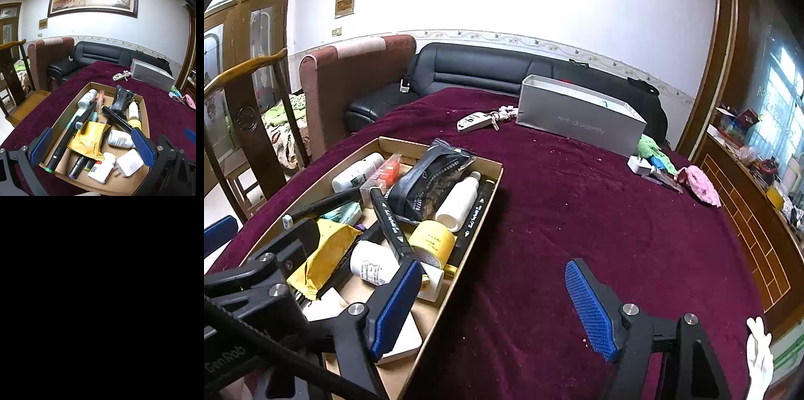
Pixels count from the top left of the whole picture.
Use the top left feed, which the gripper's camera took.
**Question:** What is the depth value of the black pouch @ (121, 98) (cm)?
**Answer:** Its depth is about 25.3 centimetres.

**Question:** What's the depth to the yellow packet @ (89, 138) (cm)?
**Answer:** The yellow packet @ (89, 138) sits about 14.8 centimetres away.

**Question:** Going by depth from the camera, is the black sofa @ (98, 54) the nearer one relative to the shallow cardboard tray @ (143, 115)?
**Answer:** No

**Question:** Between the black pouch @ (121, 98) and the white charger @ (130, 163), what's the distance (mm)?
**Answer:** The distance is about 169 millimetres.

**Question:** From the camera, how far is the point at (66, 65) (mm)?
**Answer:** Its depth is about 1248 millimetres.

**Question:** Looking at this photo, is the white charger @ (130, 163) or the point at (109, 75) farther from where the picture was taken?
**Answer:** That's the point at (109, 75).

